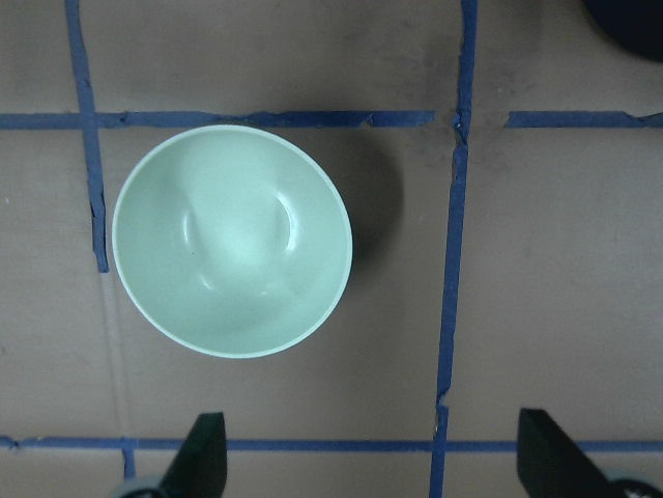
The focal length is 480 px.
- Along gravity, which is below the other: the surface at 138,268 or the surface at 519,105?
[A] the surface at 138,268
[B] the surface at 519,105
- B
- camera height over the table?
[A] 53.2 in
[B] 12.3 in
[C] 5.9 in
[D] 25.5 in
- B
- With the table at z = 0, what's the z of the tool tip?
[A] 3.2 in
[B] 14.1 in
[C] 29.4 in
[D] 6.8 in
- D
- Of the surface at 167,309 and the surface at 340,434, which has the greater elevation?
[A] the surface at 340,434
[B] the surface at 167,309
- B
